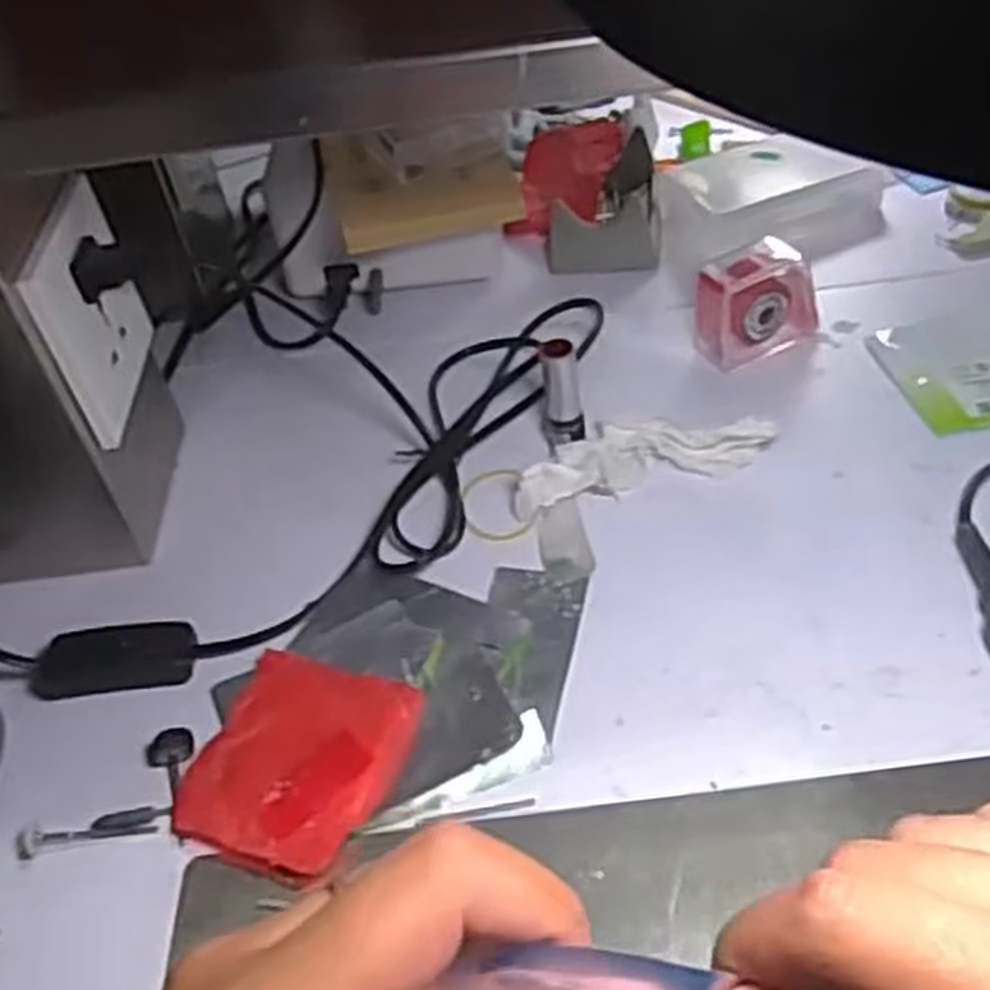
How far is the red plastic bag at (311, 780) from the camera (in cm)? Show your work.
Endpoints: (339, 668), (249, 867)
Real size ≈ 8.3 cm
Size in pixels = sqrt((339 - 249)^2 + (867 - 668)^2) = 218 px
Focal length ≈ 1100 px
Distance = focal length * real size / size in pixels = 1100 * 8.3 / 218 = 41.9 cm
